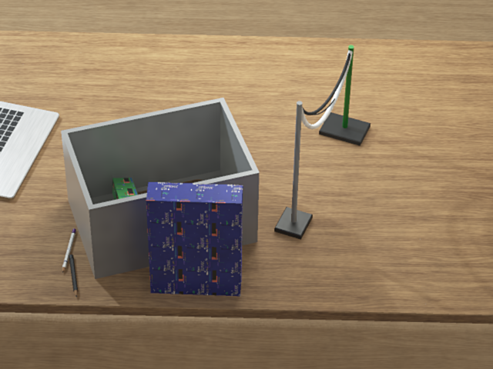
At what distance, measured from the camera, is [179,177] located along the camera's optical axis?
354.1 cm

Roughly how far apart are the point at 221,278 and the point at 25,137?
69.4cm

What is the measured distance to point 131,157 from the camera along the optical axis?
11.310 feet

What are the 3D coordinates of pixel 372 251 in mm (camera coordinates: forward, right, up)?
(3388, 285, -153)

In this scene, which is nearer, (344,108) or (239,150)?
(239,150)

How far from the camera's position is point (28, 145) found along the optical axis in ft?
11.838

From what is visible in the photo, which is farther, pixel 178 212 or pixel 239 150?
pixel 239 150

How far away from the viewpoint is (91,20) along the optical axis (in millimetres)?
5403

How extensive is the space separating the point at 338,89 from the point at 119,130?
52.4 centimetres

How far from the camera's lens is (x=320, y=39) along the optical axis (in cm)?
393.2

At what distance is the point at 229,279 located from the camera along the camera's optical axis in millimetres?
3248

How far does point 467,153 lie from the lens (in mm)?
3625

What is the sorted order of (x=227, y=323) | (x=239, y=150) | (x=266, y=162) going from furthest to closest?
(x=227, y=323) → (x=266, y=162) → (x=239, y=150)

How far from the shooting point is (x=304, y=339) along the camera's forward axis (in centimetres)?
434.8

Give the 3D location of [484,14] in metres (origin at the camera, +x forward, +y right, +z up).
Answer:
(5.457, 0.870, 0.623)

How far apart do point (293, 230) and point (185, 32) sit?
2078mm

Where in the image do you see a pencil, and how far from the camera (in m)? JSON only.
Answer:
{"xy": [73, 274], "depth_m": 3.313}

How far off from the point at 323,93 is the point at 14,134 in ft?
2.556
